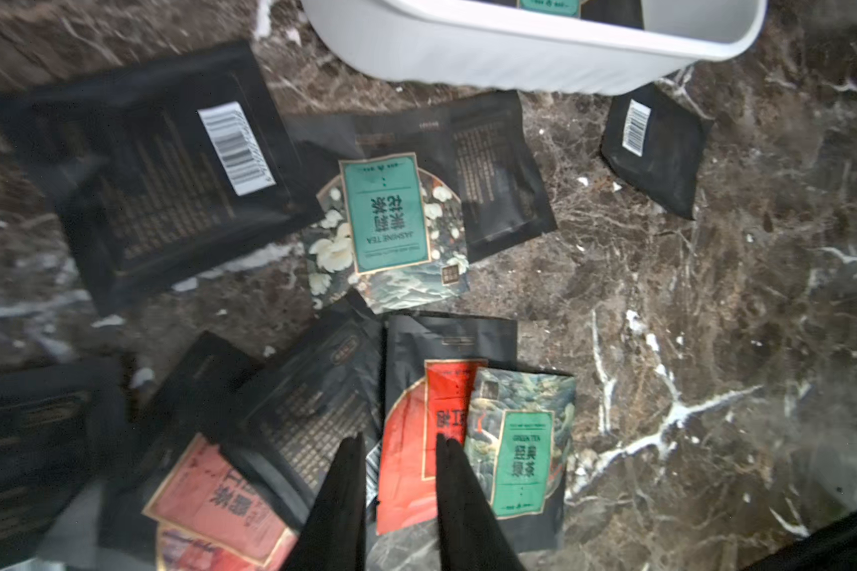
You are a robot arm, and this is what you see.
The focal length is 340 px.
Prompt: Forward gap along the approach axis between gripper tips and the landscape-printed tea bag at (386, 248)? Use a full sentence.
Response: The axial distance from the jaws to the landscape-printed tea bag at (386, 248) is 8.1 centimeters.

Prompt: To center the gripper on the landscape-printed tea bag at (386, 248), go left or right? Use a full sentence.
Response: The lateral correction needed for the landscape-printed tea bag at (386, 248) is to the left.

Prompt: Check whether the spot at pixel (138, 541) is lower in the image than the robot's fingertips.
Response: Yes.

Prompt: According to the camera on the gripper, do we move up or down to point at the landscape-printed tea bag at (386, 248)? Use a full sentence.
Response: In my own camera frame, to point at the landscape-printed tea bag at (386, 248) I have to go up.

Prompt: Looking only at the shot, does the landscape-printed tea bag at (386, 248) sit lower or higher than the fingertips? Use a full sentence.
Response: In the shot, the landscape-printed tea bag at (386, 248) appears higher than the fingertips.

